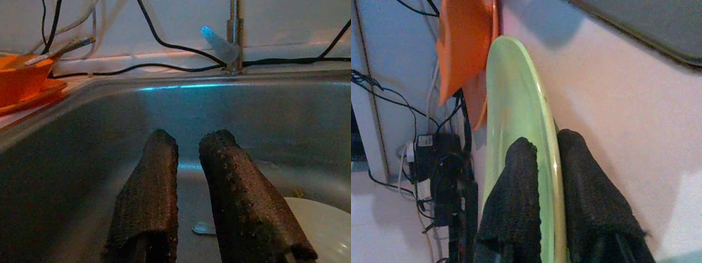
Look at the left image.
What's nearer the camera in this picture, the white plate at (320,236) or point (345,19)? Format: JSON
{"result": "white plate at (320,236)"}
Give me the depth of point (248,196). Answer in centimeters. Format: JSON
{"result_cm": 6.3}
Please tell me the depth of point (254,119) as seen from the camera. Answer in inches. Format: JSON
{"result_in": 15.8}
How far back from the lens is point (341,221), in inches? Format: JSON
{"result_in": 12.0}
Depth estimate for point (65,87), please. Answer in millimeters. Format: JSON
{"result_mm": 404}
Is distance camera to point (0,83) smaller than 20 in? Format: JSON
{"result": true}
